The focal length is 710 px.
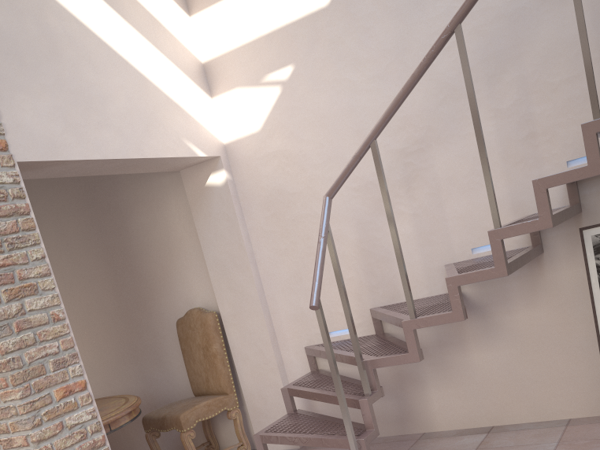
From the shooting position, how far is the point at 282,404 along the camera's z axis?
5.32 meters

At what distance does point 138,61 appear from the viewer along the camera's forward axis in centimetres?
484

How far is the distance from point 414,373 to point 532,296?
97 centimetres

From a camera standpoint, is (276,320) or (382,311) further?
(276,320)

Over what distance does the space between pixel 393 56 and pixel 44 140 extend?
7.07ft

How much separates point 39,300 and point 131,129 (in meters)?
1.39

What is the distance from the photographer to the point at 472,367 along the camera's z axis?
15.3ft

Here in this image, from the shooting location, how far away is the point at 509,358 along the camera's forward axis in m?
4.54

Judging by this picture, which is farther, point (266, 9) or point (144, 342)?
point (144, 342)

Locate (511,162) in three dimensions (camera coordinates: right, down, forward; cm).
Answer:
(127, -36, 446)

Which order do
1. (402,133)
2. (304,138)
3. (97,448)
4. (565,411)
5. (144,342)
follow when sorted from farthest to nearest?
(144,342) > (304,138) > (402,133) > (565,411) > (97,448)

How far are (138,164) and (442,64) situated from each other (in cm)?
198

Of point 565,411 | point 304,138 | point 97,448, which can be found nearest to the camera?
point 97,448

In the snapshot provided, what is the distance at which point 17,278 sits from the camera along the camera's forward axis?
3.57 meters

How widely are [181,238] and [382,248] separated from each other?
169cm

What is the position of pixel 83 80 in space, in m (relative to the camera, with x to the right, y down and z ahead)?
(-1.23, -0.79, 4.37)

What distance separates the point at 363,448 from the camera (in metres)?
3.73

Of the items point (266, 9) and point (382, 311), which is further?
point (266, 9)

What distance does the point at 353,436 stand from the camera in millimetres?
3665

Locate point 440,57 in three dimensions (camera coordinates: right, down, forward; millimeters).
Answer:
(848, -974, 4628)

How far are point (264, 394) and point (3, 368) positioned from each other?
2.39 metres

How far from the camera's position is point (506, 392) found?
4563 millimetres

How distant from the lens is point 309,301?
522cm
